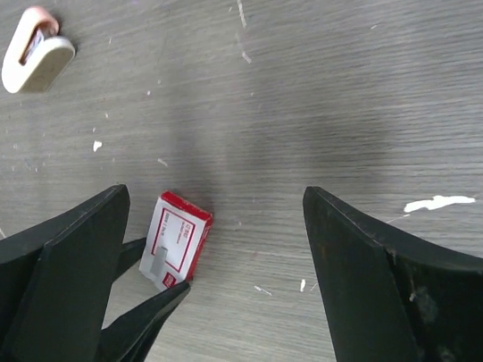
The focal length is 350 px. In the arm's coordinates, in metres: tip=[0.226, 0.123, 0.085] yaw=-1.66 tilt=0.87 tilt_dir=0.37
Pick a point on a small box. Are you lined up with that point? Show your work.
Small box: pixel (180, 227)
Where the gripper would land if it went straight down: (274, 167)
Error right in the picture ~ -0.061 m
Error up in the picture ~ -0.044 m
Picture right, in the arm's axes = (cos(yaw), sin(yaw)) = (cos(-1.66), sin(-1.66)) = (-0.089, -0.996)
Picture up, in the arm's axes = (-sin(yaw), cos(yaw)) = (0.996, -0.089)
Move = error right * picture right + error up * picture up = -0.061 * (-0.089, -0.996) + (-0.044) * (0.996, -0.089) = (-0.038, 0.065) m
New position = tip + move = (0.226, 0.123) + (-0.038, 0.065) = (0.188, 0.188) m
Length of the move = sqrt((-0.038)**2 + 0.065**2) = 0.075 m
Lined up (within 0.02 m)? 0.075 >= 0.02, so no
